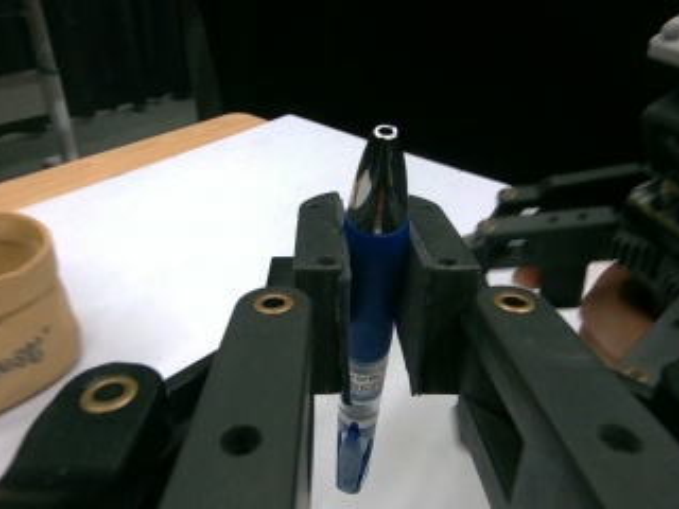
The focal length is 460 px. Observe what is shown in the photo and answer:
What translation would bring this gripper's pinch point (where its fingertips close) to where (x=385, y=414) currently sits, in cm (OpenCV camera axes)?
(1.7, 8.6, 14.1)

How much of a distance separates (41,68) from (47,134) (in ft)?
1.963

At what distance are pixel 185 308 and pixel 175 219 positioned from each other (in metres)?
0.117

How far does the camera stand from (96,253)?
1.131 feet

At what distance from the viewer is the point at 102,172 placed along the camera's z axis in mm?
486

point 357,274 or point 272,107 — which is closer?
point 357,274

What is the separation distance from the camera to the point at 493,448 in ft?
0.240

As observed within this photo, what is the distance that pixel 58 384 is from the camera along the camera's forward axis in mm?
246

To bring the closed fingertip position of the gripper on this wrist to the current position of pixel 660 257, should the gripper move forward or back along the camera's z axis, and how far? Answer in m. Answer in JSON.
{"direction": "forward", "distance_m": 0.050}

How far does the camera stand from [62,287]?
0.236 metres

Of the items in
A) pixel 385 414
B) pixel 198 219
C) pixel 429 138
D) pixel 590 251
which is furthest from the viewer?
pixel 429 138

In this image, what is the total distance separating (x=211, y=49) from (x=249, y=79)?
18.1cm

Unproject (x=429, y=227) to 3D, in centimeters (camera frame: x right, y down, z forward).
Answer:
(1.9, -0.6, 9.7)

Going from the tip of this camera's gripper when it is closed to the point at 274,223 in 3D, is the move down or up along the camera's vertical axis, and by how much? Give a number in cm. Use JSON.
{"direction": "up", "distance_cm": 2.9}

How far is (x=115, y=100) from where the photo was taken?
2271mm

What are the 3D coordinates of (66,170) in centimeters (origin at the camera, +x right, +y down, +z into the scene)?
(-29.0, -8.9, 48.3)

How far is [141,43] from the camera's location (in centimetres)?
225.7

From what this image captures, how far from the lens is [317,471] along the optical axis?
22.0 cm

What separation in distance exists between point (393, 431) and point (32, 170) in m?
1.965

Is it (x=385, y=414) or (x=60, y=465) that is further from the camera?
(x=385, y=414)

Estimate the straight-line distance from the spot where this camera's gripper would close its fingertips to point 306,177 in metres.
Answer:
0.383

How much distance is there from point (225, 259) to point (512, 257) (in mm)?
234

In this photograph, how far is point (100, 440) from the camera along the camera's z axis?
2.07 inches

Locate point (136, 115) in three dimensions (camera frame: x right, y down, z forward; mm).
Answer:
(-1042, -715, 2348)

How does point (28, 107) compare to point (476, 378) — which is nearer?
point (476, 378)

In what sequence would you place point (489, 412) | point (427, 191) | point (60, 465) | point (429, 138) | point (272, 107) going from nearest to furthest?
point (60, 465), point (489, 412), point (427, 191), point (429, 138), point (272, 107)

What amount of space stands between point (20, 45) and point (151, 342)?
212.8 centimetres
